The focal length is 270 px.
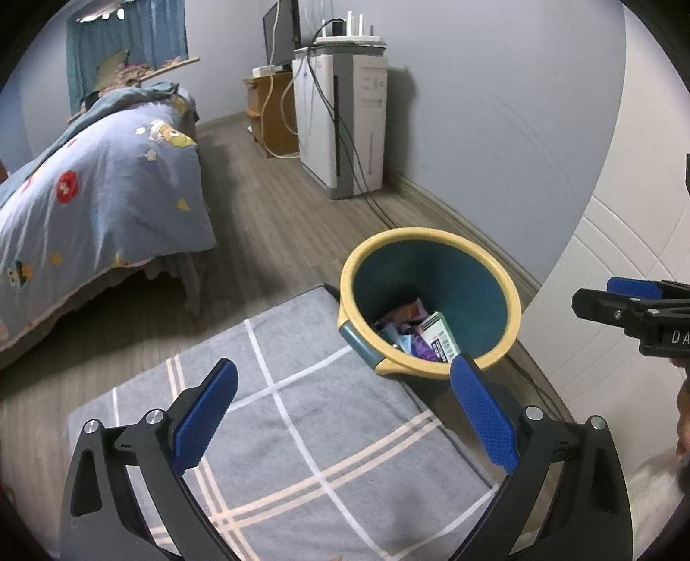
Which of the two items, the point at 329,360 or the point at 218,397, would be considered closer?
the point at 218,397

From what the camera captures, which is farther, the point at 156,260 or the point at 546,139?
the point at 156,260

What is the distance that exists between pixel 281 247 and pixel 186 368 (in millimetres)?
566

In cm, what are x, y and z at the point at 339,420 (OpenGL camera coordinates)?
(-0.6, -14.6, -25.9)

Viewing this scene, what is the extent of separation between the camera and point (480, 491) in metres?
0.19

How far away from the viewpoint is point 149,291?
0.69m

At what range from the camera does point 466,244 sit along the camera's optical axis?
0.40m

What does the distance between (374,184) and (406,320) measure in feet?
2.29

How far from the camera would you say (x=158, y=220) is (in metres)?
0.45

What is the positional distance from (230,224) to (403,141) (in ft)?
2.38

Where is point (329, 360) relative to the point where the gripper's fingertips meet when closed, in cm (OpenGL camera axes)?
(-1.9, -5.5, -17.7)

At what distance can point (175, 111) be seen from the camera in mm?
659

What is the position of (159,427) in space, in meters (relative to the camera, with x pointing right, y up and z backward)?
(-0.057, -0.044, -0.058)

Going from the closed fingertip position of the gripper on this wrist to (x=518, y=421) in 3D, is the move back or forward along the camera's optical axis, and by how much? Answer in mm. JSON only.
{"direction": "back", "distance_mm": 69}

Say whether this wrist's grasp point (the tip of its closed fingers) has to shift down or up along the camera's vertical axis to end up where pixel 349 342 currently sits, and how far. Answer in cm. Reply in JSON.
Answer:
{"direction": "down", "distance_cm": 3.2}

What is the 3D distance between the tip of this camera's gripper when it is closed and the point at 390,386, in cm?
17.5

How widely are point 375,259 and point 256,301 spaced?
0.38 metres

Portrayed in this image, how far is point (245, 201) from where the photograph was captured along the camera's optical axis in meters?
1.02

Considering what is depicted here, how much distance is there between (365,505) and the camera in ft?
0.64

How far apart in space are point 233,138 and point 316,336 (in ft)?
6.88

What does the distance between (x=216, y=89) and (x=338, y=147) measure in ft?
7.96

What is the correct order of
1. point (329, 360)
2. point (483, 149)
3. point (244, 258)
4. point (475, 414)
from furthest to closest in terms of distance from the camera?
point (244, 258)
point (483, 149)
point (329, 360)
point (475, 414)

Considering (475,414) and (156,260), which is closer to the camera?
(475,414)

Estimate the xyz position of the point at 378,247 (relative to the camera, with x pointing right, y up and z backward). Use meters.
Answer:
(0.051, 0.059, -0.409)

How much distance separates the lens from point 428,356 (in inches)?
18.05

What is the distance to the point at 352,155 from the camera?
2.924 ft

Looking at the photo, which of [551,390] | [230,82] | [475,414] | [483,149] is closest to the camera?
[475,414]
